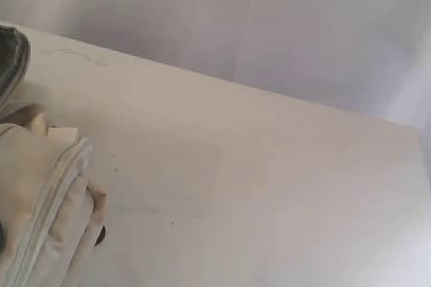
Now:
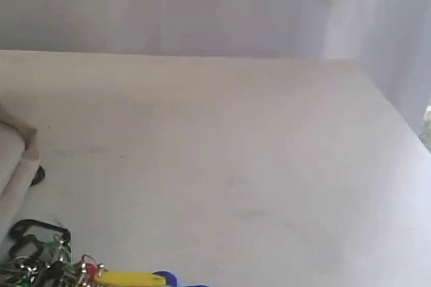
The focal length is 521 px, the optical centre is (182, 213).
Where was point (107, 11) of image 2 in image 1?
[193, 18]
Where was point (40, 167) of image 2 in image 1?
[103, 228]
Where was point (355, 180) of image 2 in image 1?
out of view
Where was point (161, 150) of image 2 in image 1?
[209, 223]
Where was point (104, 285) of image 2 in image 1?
out of view
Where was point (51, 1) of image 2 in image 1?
out of view
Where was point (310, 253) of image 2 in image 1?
out of view
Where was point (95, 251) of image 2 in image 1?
out of view
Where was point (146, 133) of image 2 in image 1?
[200, 197]
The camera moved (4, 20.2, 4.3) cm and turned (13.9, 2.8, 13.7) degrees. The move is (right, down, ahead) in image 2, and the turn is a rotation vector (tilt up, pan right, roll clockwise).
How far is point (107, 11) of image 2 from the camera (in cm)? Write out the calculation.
In image 1: (193, 18)
Lens distortion: small
With the camera's turn undone = (193, 18) rotated by (-13.9, -2.8, -13.7) degrees = (138, 157)
Disparity in y = 157 − 11 = 146 px
Pixels from centre = 157 − 213 = -56 px
Depth = (focal length × move down − pixels from centre × move ahead) ÷ disparity = (521 × 20.2 − (-56) × 4.3) ÷ 146 = (10524.2 − (-240.8)) ÷ 146 = 10765 ÷ 146 = 73.7 cm
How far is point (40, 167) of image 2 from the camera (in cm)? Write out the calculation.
In image 1: (103, 228)
Lens distortion: small
With the camera's turn undone = (103, 228) rotated by (-13.9, -2.8, -13.7) degrees = (95, 380)
Disparity in y = 380 − 167 = 213 px
Pixels from centre = 380 − 213 = 167 px
Depth = (focal length × move down − pixels from centre × move ahead) ÷ disparity = (521 × 20.2 − 167 × 4.3) ÷ 213 = (10524.2 − 718.1) ÷ 213 = 9806.1 ÷ 213 = 46.0 cm
